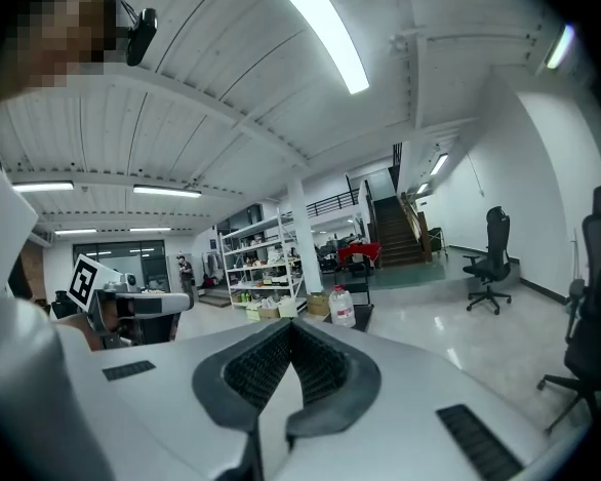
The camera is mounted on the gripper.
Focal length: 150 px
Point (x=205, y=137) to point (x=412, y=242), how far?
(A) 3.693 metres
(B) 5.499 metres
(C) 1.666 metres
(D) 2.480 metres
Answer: (B)
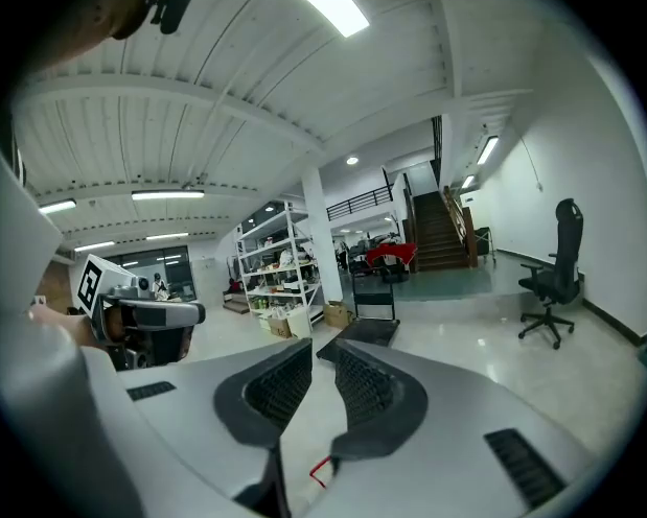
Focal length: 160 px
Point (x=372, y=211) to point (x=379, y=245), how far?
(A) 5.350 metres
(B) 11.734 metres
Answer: (A)
